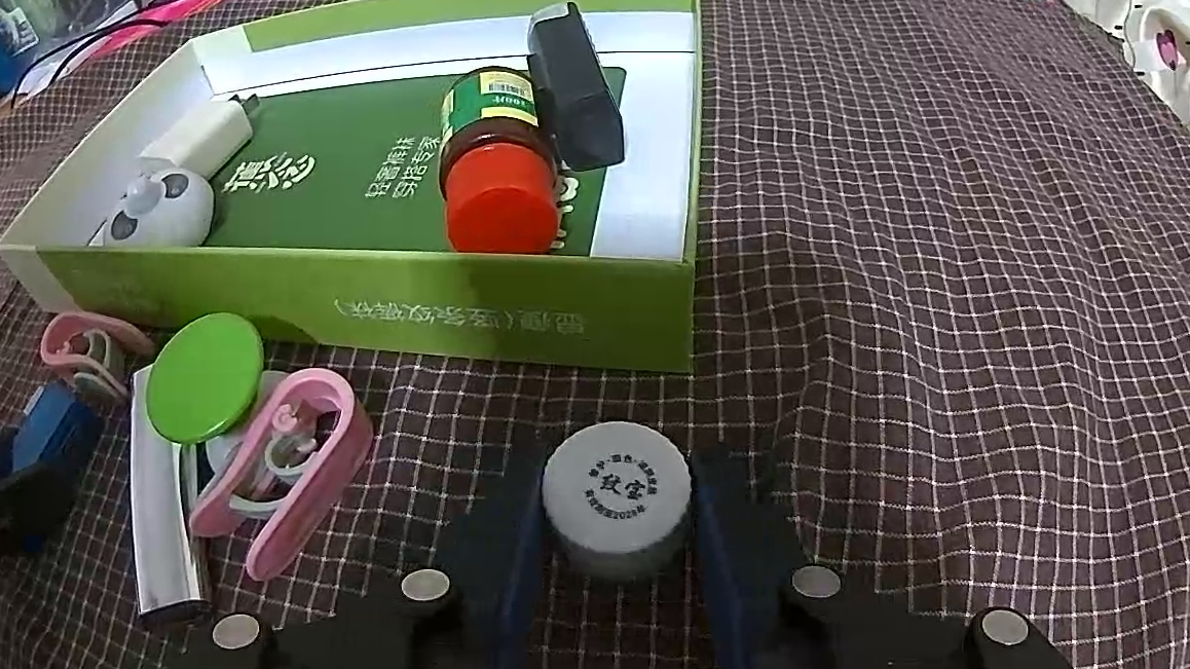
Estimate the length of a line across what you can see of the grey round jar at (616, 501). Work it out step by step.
Real size ≈ 2.8 cm
Opposite edges: (616, 421), (616, 579)
Size in the image = 579 - 421 = 158 px
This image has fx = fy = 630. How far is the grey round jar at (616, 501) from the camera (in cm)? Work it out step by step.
Distance = focal length · real size / size in the image = 630 · 2.8 / 158 = 11.2 cm
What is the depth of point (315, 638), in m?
0.07
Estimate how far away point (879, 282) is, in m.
0.15
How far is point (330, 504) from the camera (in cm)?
12.2
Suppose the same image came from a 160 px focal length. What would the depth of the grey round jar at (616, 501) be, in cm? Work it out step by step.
Distance = focal length · real size / size in the image = 160 · 2.8 / 158 = 2.8 cm
